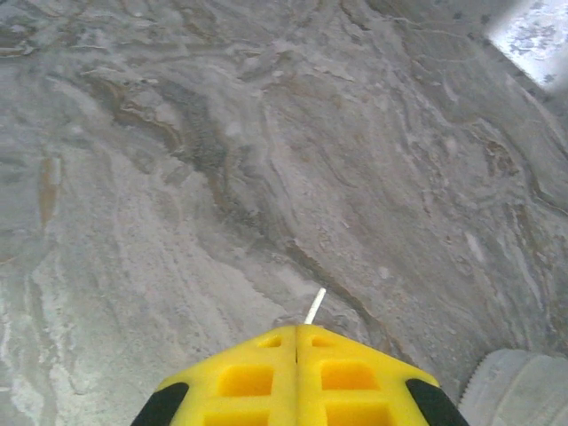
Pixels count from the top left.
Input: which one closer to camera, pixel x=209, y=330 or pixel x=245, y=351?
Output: pixel x=245, y=351
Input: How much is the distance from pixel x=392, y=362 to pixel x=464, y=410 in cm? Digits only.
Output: 27.3
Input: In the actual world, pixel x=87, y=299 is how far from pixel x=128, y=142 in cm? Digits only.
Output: 11.4
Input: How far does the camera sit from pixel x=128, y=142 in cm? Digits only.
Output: 25.7
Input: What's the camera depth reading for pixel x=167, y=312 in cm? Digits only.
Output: 23.6
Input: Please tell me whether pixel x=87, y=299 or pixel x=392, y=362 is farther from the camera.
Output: pixel x=87, y=299
